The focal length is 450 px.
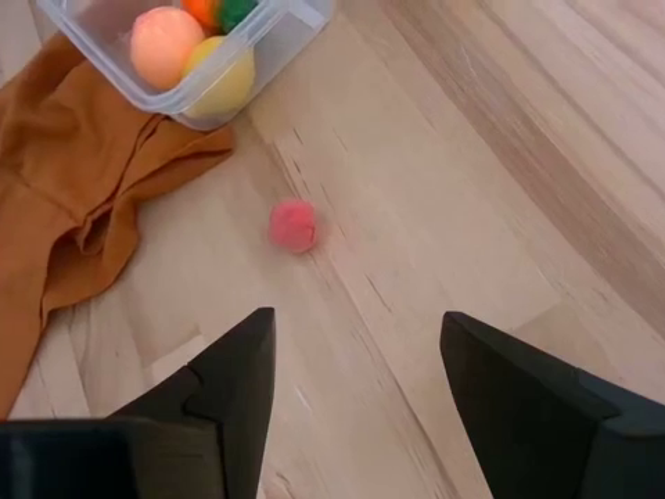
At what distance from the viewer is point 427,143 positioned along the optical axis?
27.4 centimetres

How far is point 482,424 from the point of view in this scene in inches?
3.52

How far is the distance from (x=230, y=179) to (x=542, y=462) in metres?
0.264

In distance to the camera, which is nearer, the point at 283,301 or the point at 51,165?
the point at 283,301

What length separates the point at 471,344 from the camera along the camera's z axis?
92 millimetres

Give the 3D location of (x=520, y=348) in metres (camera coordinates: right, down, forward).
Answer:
(0.035, 0.019, 0.087)

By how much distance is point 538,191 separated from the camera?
0.249 meters

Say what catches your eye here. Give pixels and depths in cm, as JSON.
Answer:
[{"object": "peach-orange ball", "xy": [165, 46], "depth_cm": 28.9}]

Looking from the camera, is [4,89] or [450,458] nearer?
[450,458]

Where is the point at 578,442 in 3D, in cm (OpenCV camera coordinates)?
(3.4, 2.7, 6.4)

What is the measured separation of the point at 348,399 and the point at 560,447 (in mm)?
183

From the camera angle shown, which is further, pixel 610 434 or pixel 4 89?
pixel 4 89

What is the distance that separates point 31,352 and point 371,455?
240 millimetres

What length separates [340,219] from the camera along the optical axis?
0.896ft

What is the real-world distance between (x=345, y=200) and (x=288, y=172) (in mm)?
44

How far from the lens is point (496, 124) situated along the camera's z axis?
267mm

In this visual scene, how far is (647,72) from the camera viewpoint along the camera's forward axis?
255mm

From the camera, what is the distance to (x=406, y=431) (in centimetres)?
23.0
